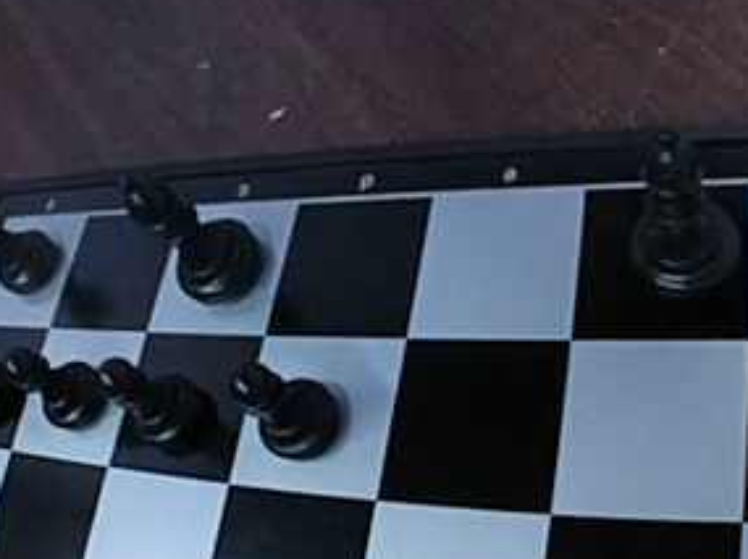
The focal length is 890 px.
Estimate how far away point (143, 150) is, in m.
0.25
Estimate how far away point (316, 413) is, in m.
0.16
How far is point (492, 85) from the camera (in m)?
0.21
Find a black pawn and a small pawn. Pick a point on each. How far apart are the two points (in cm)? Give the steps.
Black pawn: at (297, 413), depth ≈ 15.8 cm
Small pawn: at (24, 255), depth ≈ 21.0 cm
Gap across the image ≈ 8.2 cm
Depth gap = 21.0 - 15.8 = 5.2 cm
Total distance = √(gap across the image² + depth gap²) = √(8.2² + 5.2²) = 9.7 cm
